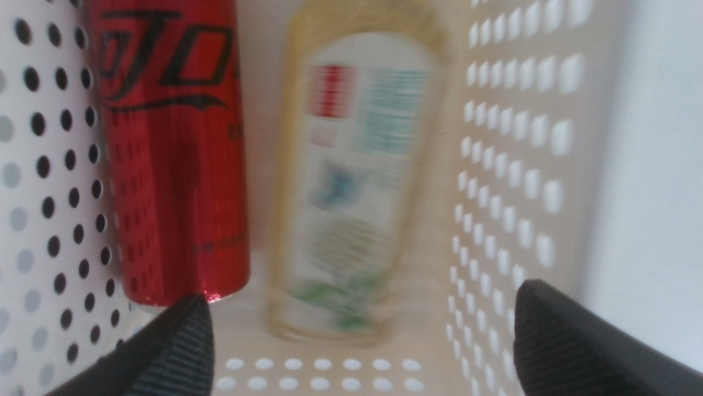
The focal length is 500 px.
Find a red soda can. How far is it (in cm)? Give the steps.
Pixel: (170, 143)
Edges: (110, 154), (242, 146)
Size in pixels = sqrt((242 - 110)^2 + (154 - 146)^2) = 132 px
Actual size ≈ 5.2 cm
Distance = focal length * actual size / size in pixels = 500 * 5.2 / 132 = 19.7 cm
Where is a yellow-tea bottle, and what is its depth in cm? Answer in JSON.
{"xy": [357, 175], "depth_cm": 21.3}
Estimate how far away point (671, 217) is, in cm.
24.8
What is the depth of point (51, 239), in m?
0.187
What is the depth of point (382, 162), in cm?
21.2
